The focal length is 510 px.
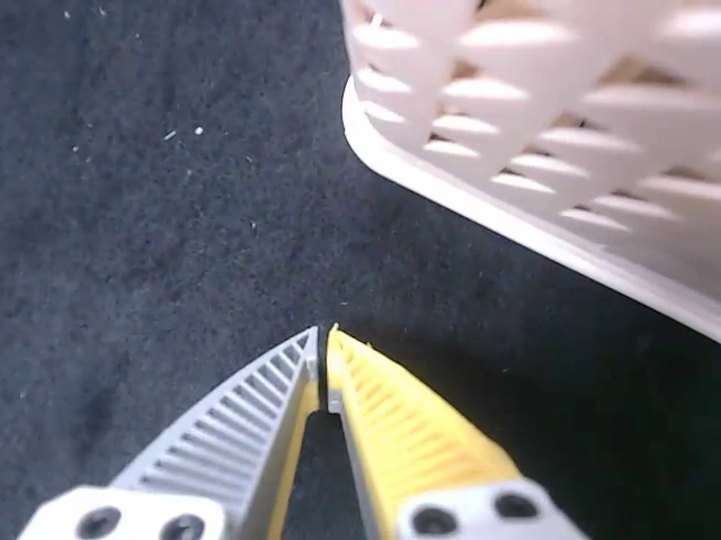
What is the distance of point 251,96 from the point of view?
18.0 cm

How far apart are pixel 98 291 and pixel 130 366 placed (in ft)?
0.093

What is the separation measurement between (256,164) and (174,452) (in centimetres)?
11.0

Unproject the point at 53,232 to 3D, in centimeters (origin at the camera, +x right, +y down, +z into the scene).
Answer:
(-10.8, -1.2, 18.1)

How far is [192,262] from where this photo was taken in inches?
6.91

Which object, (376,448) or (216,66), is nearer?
(376,448)

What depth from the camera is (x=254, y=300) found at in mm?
172

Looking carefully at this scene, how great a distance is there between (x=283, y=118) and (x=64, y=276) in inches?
3.71

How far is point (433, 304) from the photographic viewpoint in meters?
0.167

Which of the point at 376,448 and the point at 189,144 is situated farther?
the point at 189,144

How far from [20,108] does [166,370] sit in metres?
0.112

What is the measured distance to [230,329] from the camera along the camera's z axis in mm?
172

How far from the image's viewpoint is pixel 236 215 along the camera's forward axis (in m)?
0.176

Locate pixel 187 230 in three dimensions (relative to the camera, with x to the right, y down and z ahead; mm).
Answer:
(-60, -13, 177)

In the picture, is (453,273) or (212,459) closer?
(212,459)

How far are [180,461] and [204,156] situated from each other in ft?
0.389

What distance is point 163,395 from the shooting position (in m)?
0.171

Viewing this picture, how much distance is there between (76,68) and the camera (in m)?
0.187

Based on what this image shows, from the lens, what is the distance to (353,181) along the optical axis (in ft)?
0.569

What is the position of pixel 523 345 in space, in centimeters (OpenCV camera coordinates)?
(5.2, 2.5, 16.3)

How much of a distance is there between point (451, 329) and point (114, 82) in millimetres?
149
